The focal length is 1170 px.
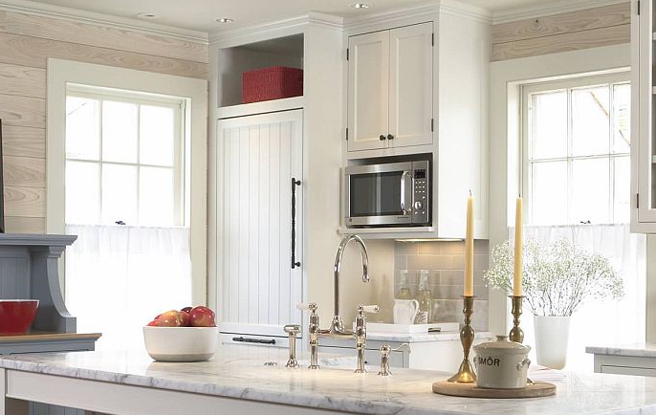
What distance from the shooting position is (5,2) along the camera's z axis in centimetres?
584

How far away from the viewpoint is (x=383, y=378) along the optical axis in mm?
3235

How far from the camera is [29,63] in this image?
5960 millimetres

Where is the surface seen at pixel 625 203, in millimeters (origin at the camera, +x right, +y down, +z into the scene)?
(1412, -17, 5574)

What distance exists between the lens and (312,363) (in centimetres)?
357

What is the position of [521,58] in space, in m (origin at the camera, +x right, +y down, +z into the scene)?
(0.97, -0.74, 5.93)

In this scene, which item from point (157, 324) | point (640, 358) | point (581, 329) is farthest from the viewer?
point (581, 329)

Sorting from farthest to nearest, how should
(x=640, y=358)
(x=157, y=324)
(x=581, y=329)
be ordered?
(x=581, y=329) > (x=640, y=358) > (x=157, y=324)

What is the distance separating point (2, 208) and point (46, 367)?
223 centimetres

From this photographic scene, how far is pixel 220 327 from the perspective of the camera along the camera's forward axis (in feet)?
21.7

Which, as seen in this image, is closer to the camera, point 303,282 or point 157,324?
point 157,324

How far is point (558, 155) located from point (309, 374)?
2.90 m

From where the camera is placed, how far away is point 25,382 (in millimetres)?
3818

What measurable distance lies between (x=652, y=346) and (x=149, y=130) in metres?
3.05

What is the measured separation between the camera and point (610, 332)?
18.4ft

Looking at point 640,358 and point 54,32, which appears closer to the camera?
point 640,358

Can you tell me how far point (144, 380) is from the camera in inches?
128

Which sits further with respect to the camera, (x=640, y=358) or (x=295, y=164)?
(x=295, y=164)

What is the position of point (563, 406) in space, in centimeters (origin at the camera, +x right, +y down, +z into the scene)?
(52, 44, 256)

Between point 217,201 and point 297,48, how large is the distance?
1.03 metres

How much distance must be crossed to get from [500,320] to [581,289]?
53cm

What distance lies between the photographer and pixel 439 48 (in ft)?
19.0

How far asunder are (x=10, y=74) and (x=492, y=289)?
2.65m
